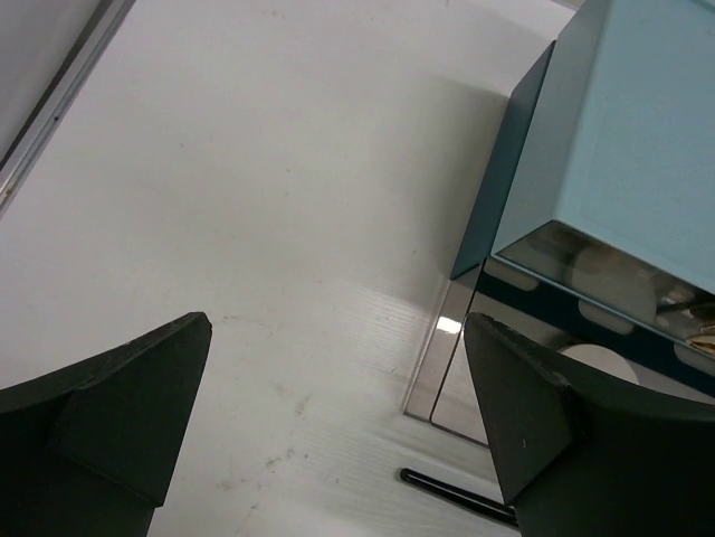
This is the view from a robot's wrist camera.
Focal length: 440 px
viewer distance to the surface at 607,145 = 27.6 cm.
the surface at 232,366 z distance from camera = 35.5 cm.
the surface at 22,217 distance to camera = 35.5 cm.
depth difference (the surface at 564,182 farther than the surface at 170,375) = 14.5 cm.
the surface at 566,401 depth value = 8.0 cm.
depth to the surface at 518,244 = 29.6 cm.
